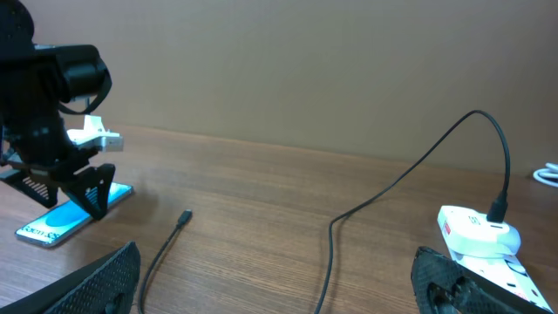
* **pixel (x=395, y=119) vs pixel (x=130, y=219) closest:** Pixel (x=130, y=219).
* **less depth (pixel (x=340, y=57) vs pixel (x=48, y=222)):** Pixel (x=48, y=222).
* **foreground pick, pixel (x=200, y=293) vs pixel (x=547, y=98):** Pixel (x=200, y=293).
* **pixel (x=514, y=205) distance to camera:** 454 millimetres.
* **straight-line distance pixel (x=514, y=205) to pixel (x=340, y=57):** 390 millimetres.
